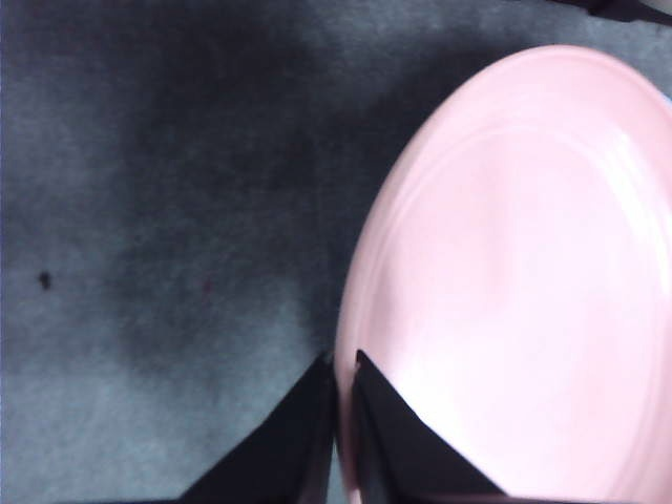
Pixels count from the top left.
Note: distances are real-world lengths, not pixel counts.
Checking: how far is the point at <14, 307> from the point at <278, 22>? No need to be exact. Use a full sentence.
distance from the point at <14, 307> to the point at <278, 22> is roughly 0.12 meters
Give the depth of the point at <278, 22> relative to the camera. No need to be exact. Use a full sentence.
The camera sees the point at <278, 22> at a depth of 0.16 meters.
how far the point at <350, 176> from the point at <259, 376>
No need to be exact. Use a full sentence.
Taking depth into account, the point at <350, 176> and the point at <259, 376> are 0.07 meters apart.
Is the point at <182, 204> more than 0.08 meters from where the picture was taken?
Yes.
